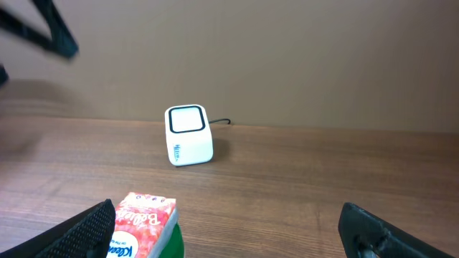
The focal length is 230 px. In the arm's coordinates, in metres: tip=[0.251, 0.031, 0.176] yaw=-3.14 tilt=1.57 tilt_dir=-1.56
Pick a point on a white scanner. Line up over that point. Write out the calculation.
White scanner: pixel (188, 136)
Spot straight below the gripper: below the image
Offset right in the image ≈ -0.083 m
Offset up in the image ≈ 0.344 m
Image right, in the arm's axes = (cos(yaw), sin(yaw)) = (cos(-3.14), sin(-3.14)) = (-1.000, -0.002)
Image up, in the arm's axes = (-sin(yaw), cos(yaw)) = (0.002, -1.000)
Move = offset right × image right + offset up × image up = -0.083 × (-1.000, -0.002) + 0.344 × (0.002, -1.000) = (0.084, -0.344) m
New position = tip + move = (0.251, 0.031) + (0.084, -0.344) = (0.335, -0.313) m
Length of the move = √(0.084² + (-0.344)²) = 0.354 m
Already lined up (within 0.02 m)? 0.354 ≥ 0.02, so no
